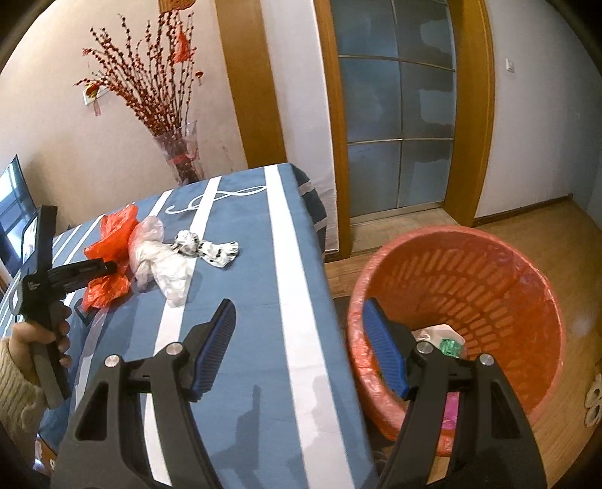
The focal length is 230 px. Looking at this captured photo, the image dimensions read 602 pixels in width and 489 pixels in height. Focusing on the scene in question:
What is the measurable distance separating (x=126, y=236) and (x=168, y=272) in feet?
0.370

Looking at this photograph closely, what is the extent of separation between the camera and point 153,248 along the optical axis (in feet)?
0.822

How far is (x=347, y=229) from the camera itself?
116.1cm

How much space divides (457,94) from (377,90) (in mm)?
594

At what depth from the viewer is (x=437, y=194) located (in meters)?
1.470

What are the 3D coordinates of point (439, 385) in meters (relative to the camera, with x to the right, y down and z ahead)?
(0.044, 0.044, 0.053)

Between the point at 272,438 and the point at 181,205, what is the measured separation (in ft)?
1.386

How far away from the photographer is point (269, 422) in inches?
4.89

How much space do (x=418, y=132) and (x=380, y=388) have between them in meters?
1.464

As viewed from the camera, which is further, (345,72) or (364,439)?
(345,72)

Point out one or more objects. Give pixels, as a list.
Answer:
- crumpled clear plastic bag (161, 260)

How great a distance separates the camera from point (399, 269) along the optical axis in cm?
27.6

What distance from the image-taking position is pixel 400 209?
59.46 inches

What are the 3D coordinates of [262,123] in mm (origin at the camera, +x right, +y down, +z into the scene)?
(-140, -460, 777)

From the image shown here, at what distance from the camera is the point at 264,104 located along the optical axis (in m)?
0.732

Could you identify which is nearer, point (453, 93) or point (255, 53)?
point (255, 53)

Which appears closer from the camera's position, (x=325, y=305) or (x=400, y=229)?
(x=325, y=305)

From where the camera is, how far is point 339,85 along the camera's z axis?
717 mm
